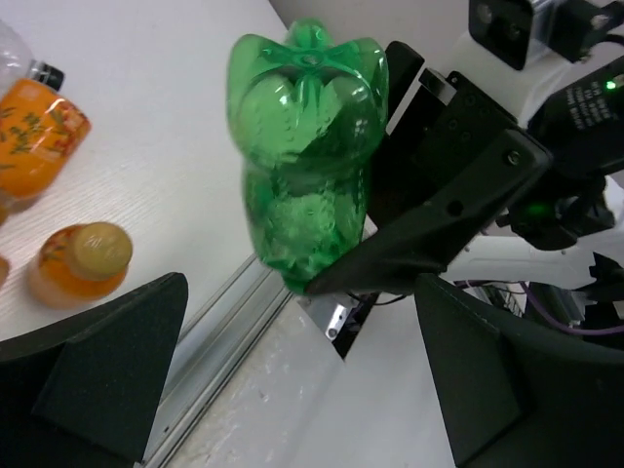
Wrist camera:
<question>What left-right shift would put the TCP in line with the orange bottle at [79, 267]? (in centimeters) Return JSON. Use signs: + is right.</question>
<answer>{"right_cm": -15.5}</answer>
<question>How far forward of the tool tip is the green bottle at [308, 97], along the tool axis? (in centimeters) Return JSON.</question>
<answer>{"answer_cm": 3.3}</answer>
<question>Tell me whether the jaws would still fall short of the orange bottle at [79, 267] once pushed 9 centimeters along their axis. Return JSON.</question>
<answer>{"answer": false}</answer>
